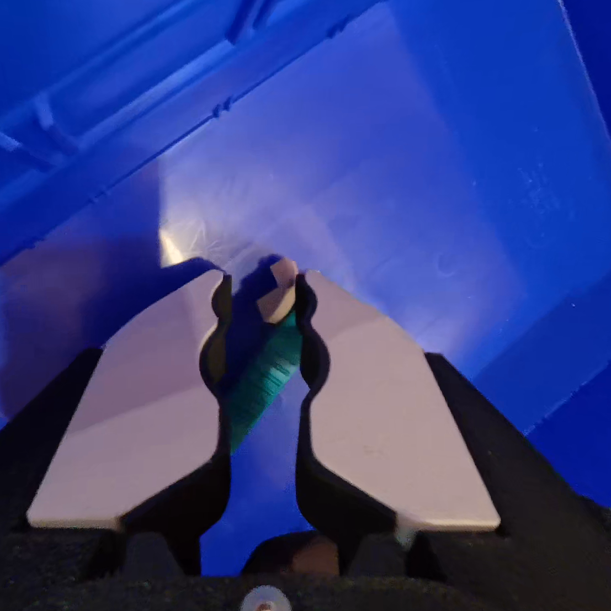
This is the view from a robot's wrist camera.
Point <295, 98> has a depth from the camera of 6 inches.
Point <588, 304> has a depth from the camera of 8 inches.
Point <243, 544> appears at a camera distance of 7 inches.
distance from point <588, 304> to point <596, 56> is roughly 4 inches
Taking point <331, 503> as the reference, point <476, 271> is farther away by 5 inches.
Point <598, 296> has a depth from the camera of 8 inches.
Point <596, 56> lies at roughly 7 inches from the camera.
The Euclidean distance from point <598, 296> to point <295, 98> measures 6 inches.
